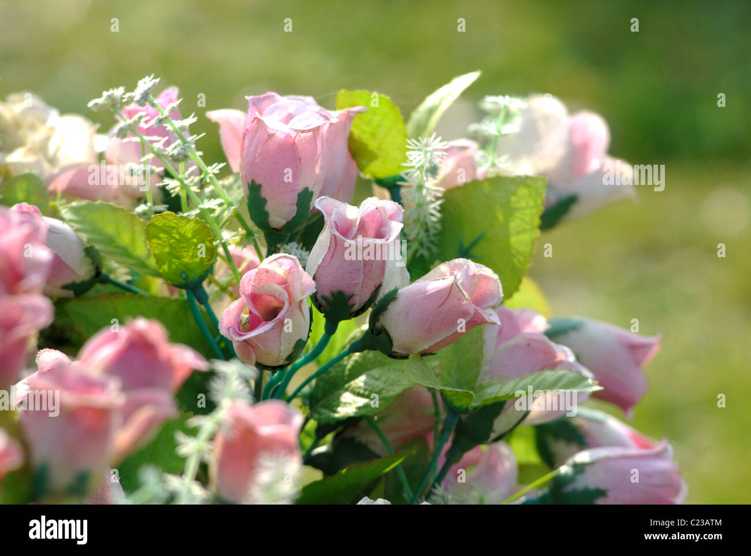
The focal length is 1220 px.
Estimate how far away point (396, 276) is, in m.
0.402
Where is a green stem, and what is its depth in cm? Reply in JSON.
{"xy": [189, 194], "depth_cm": 41.9}
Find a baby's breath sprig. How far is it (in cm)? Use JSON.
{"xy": [160, 153], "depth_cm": 41.2}
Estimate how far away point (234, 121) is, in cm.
42.9
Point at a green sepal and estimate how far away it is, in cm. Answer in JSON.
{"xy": [263, 215], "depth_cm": 41.2}
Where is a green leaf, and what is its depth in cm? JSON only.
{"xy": [132, 308], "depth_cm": 43.4}
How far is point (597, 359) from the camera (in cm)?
50.0
